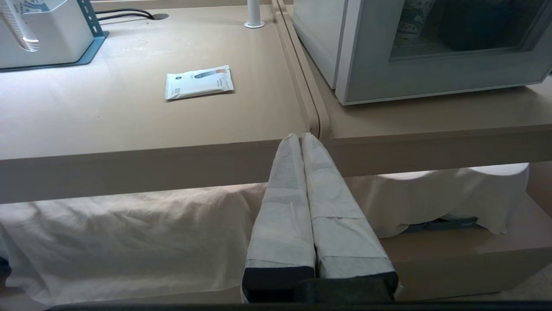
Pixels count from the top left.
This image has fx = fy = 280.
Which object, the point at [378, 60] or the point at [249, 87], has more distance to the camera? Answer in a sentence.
Between the point at [378, 60] and the point at [249, 87], the object deeper in the scene is the point at [249, 87].
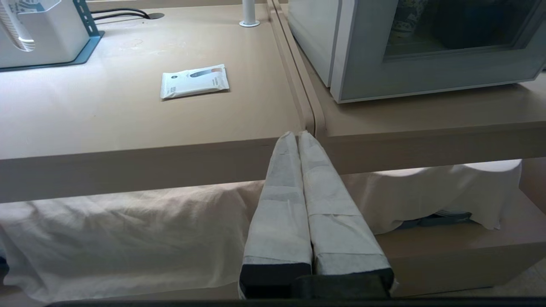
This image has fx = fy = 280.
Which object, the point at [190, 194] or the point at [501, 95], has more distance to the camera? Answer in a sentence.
Between the point at [190, 194] and the point at [501, 95], the object deeper in the scene is the point at [190, 194].
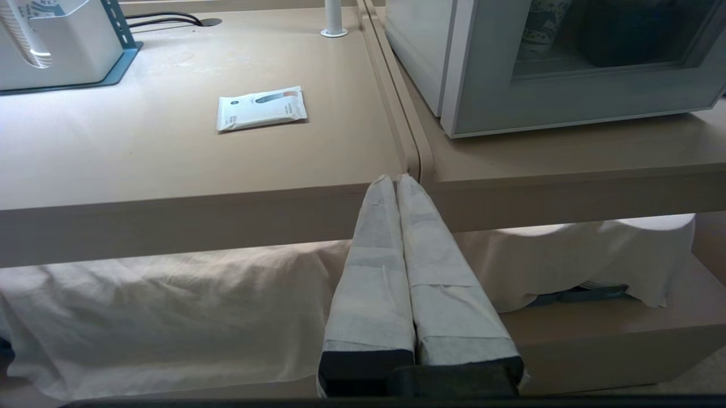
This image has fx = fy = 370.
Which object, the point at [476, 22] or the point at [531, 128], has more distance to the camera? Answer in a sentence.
Between the point at [476, 22] and the point at [531, 128], the object deeper in the scene is the point at [531, 128].
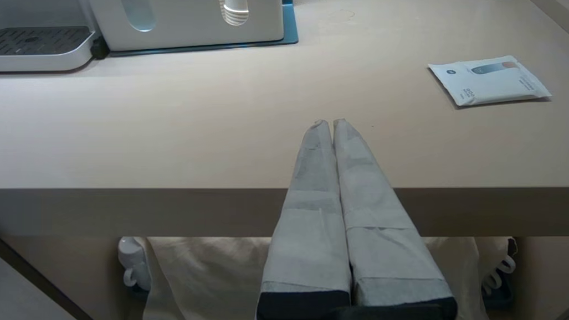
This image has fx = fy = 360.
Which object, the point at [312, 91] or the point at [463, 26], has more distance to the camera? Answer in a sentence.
Between the point at [312, 91] and the point at [463, 26], the object deeper in the scene is the point at [463, 26].
